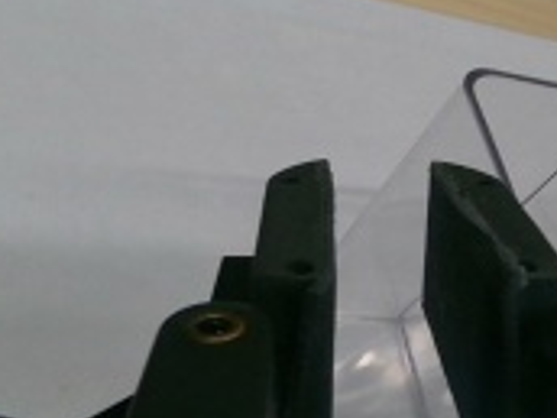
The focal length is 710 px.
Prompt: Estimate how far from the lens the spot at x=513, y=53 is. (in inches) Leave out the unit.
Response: 13.0

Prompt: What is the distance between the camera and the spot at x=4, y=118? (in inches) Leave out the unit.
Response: 8.3

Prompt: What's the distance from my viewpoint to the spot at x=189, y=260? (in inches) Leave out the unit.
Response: 8.1

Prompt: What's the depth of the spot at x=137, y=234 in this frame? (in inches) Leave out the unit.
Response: 8.1

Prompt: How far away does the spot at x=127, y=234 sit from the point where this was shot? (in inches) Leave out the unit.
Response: 8.0

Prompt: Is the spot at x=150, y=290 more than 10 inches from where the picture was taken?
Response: no

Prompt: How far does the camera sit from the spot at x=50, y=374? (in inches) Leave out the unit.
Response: 6.9

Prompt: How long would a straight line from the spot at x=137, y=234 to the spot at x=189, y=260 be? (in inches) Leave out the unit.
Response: 0.6

